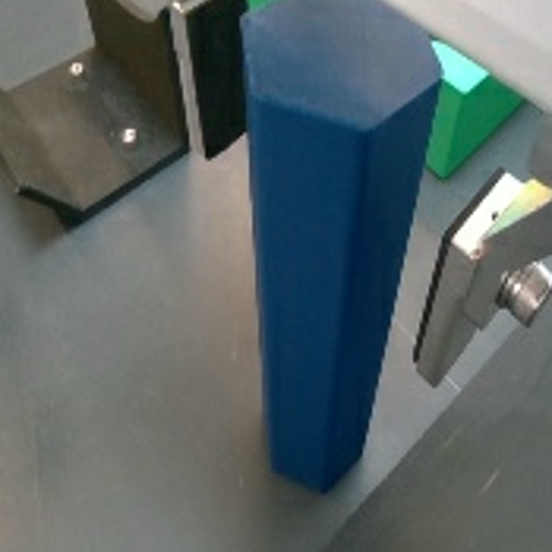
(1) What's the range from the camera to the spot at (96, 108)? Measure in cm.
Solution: 35 centimetres
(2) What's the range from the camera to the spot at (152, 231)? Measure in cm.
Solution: 30 centimetres
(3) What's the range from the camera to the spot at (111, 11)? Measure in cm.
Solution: 33 centimetres
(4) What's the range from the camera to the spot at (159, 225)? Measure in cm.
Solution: 30 centimetres
